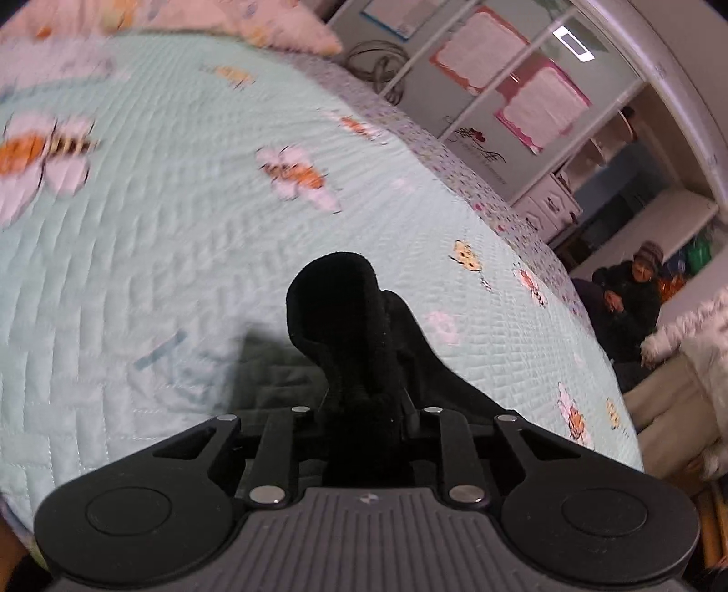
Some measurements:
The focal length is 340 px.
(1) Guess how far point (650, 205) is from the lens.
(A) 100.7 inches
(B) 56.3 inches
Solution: A
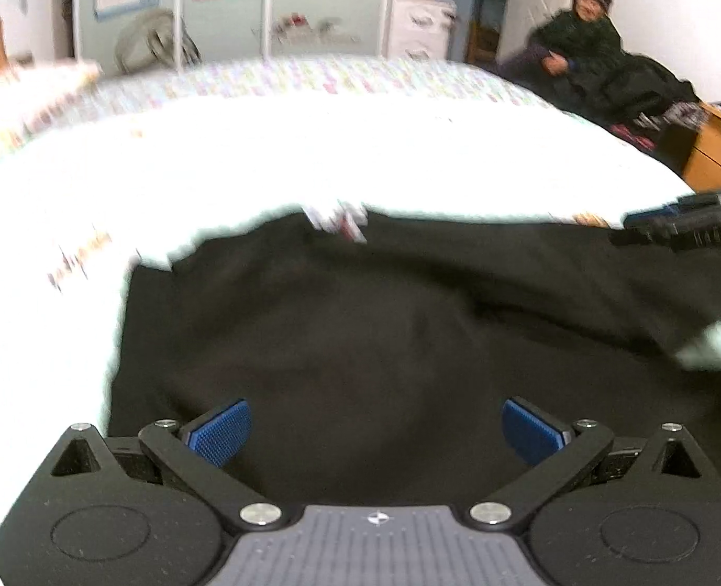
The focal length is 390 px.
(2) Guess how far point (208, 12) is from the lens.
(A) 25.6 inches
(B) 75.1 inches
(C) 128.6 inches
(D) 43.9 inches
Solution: B
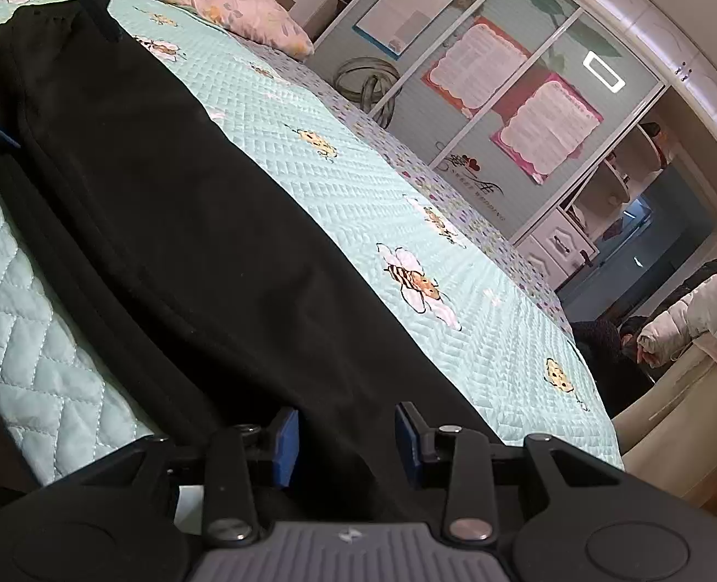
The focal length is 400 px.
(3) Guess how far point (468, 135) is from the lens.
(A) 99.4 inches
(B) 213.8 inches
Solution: A
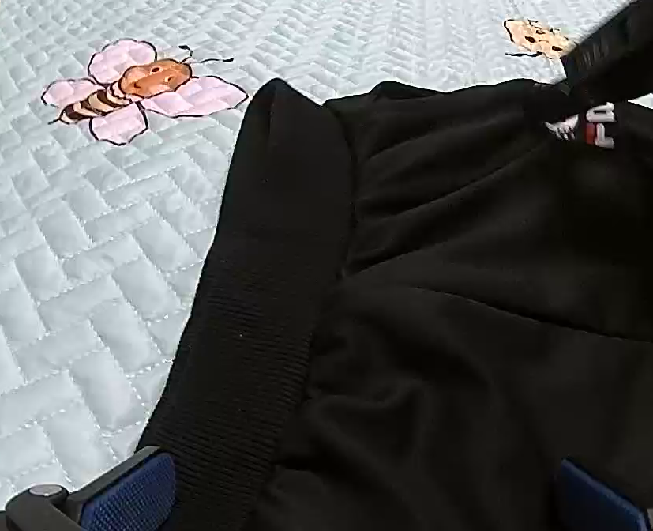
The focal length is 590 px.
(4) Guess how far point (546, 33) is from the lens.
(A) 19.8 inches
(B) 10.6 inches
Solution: A
